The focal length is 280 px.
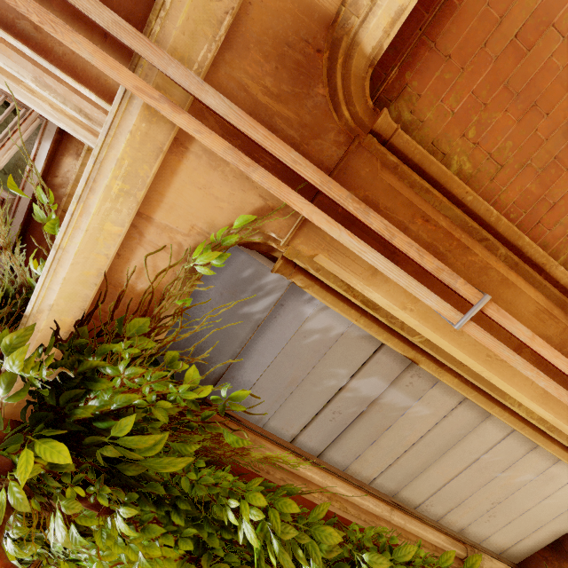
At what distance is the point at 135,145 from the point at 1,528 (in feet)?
7.54

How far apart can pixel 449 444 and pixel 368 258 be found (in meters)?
1.99

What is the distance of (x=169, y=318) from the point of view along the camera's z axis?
1806mm

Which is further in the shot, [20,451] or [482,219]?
[20,451]

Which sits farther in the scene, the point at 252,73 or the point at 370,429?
the point at 370,429

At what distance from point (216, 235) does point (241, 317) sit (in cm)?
57

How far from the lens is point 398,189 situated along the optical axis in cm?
144

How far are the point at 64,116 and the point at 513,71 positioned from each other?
2.51 metres

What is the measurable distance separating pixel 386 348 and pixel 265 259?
1.08 meters

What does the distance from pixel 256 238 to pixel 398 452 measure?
2.12 m

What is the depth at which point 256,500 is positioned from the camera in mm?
1965

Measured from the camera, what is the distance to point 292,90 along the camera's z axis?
129 cm

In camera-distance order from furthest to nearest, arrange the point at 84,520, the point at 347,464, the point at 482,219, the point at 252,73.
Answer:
the point at 347,464, the point at 84,520, the point at 482,219, the point at 252,73

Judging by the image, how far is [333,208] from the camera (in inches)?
57.8

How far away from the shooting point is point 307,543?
2.02m

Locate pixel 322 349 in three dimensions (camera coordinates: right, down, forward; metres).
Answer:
(0.28, 0.47, 2.03)

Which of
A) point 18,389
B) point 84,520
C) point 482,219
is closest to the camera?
point 482,219

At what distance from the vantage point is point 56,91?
56.3 inches

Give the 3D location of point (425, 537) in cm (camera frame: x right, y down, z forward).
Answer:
(127, 227, 255)

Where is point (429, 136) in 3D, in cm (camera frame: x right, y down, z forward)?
(90, -91, 176)

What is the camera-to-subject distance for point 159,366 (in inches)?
68.3

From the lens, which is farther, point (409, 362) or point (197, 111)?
point (409, 362)

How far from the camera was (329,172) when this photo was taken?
4.63 feet
